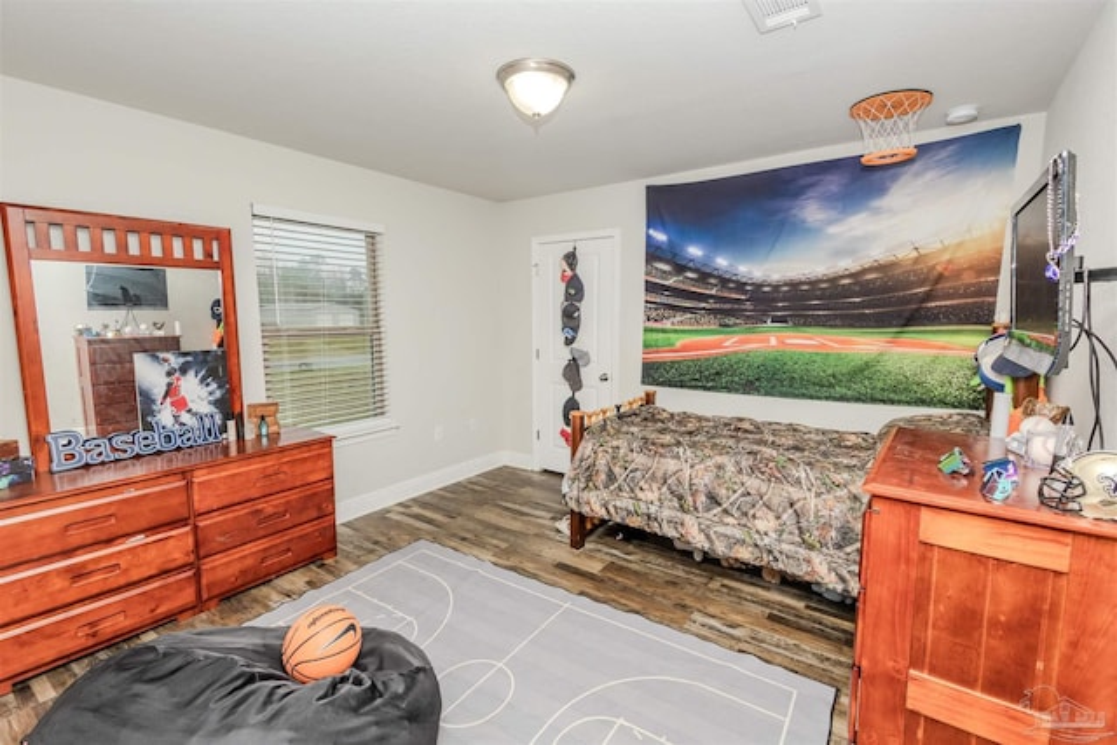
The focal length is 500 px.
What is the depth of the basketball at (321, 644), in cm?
171.1
